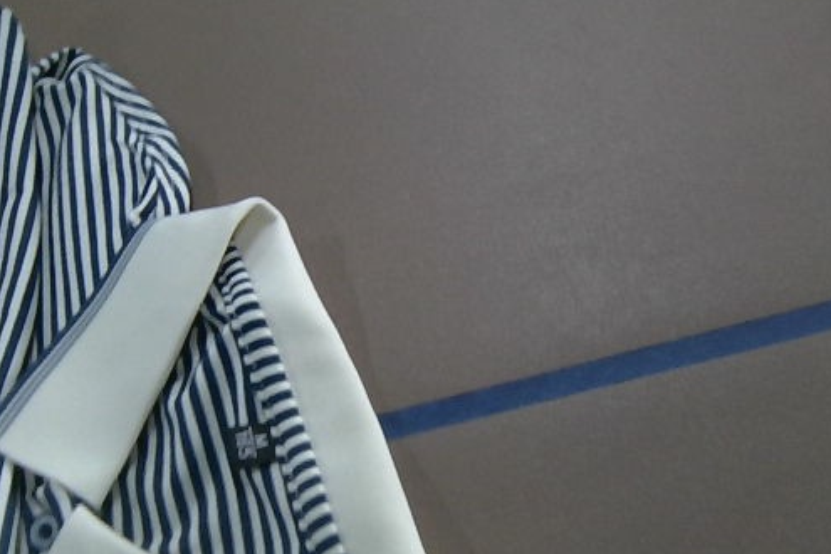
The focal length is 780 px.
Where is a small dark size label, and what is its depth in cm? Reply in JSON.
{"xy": [249, 442], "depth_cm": 24.0}
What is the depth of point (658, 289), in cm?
25.8
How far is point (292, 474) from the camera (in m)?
0.23
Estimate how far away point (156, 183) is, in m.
0.29
